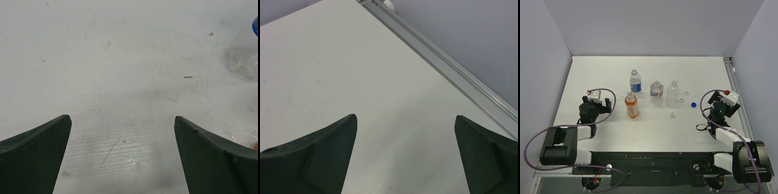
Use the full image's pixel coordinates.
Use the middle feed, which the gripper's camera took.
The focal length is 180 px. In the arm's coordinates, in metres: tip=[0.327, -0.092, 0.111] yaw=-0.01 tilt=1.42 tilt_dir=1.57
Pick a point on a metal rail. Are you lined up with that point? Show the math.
Metal rail: pixel (465, 76)
Going straight down, the gripper lands at: (411, 151)
Error right in the image ≈ 0.102 m
Error up in the image ≈ 0.139 m
Image right, in the arm's axes = (cos(yaw), sin(yaw)) = (cos(-0.01), sin(-0.01)) = (1.000, -0.010)
Image up, in the arm's axes = (-sin(yaw), cos(yaw)) = (0.010, 1.000)
Move = error right × image right + error up × image up = 0.102 × (1.000, -0.010) + 0.139 × (0.010, 1.000) = (0.103, 0.138) m
Goal = tip + move = (0.327, -0.092) + (0.103, 0.138) = (0.430, 0.046) m
Length of the move = √(0.103² + 0.138²) = 0.172 m
Lined up (within 0.02 m)? 0.172 ≥ 0.02, so no
